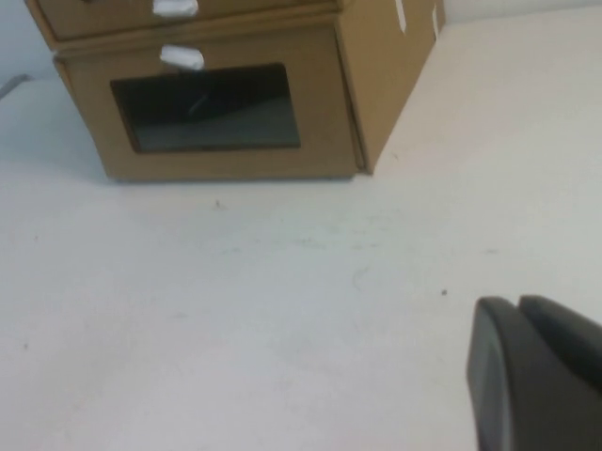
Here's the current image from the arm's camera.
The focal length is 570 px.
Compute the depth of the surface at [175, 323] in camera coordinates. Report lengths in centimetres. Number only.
42
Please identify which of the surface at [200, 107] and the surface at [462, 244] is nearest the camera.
surface at [462, 244]
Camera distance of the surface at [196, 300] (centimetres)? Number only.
44
